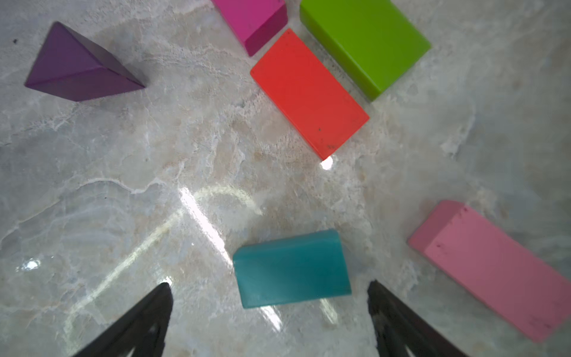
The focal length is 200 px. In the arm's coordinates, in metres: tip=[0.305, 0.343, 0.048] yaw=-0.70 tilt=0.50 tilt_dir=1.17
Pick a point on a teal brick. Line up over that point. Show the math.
Teal brick: at (291, 268)
Going straight down, the gripper lands at: (278, 277)
Gap right in the image ≈ 0.008 m
Gap up in the image ≈ 0.005 m
Image right, in the arm's axes = (cos(yaw), sin(yaw)) = (cos(-0.70), sin(-0.70)) = (0.765, -0.644)
Image up, in the arm's axes = (-sin(yaw), cos(yaw)) = (0.644, 0.765)
Move = gap right * image right + gap up * image up = 0.008 * (0.765, -0.644) + 0.005 * (0.644, 0.765) = (0.009, -0.001) m
Target = tip + move = (0.305, 0.343) + (0.009, -0.001) = (0.314, 0.342) m
Distance to move = sqrt(0.009^2 + (-0.001)^2) = 0.009 m
Already lined up (within 0.02 m)? 0.009 < 0.02, so yes
